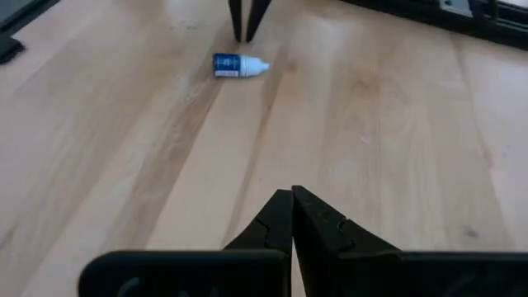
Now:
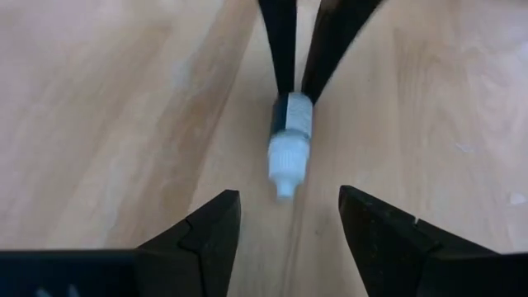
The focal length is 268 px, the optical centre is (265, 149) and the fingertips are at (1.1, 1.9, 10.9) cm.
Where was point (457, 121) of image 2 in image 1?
[365, 123]
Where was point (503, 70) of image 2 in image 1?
[406, 92]
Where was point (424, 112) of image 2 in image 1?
[343, 117]
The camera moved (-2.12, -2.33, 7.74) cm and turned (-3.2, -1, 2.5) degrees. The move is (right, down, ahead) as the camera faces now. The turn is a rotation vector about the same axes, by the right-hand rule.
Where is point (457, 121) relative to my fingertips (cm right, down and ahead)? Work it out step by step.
Match in image 1: (365, 123)
Lens distortion: small
With the camera's turn undone = (365, 123) rotated by (3.2, 1, -2.5) degrees = (370, 103)
Parallax in x = 370 - 457 = -87 px
Pixels from centre = 370 - 265 = 105 px
Depth = (focal length * move right - pixels from centre * move ahead) / parallax = (268 * (-2.12) - 105 * 7.74) / (-87) = (-568.16 - 812.7) / (-87) = -1380.86 / (-87) = 15.9 cm
Right of the camera = (x - centre x) * depth / focal length = (457 - 265) * 15.9 / 268 = 11.4 cm
Down from the camera = (y - centre y) * depth / focal length = (121 - 149) * 15.9 / 268 = -1.7 cm
From the fingertips = (right, down, depth) - fingertips = (11.4, -1.7, 15.9) - (1.1, 1.9, 10.9) = (10.3, -3.6, 5.0) cm
Between the fingers? no
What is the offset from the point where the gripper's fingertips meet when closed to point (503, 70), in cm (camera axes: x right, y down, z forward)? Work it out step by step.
Match in image 1: (406, 92)
Lens distortion: small
With the camera's turn undone = (406, 92) rotated by (3.2, 1, -2.5) degrees = (411, 69)
Parallax in x = 411 - 503 = -92 px
Pixels from centre = 411 - 265 = 146 px
Depth = (focal length * move right - pixels from centre * move ahead) / parallax = (268 * (-2.12) - 146 * 7.74) / (-92) = (-568.16 - 1130.04) / (-92) = -1698.2 / (-92) = 18.5 cm
Right of the camera ~ 16.6 cm
Down from the camera ~ -5.5 cm
From the fingertips = (right, down, depth) - fingertips = (16.6, -5.5, 18.5) - (1.1, 1.9, 10.9) = (15.5, -7.4, 7.6) cm
Between the fingers? no
